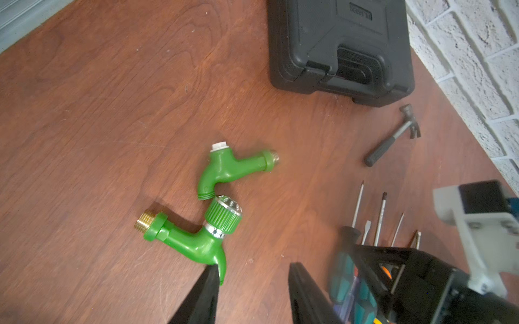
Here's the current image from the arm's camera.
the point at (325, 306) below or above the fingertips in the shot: below
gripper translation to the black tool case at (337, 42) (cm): right by 10 / up by 11 / forward by 21
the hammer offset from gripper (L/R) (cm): right by 26
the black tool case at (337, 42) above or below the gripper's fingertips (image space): above
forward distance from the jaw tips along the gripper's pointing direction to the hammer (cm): 26
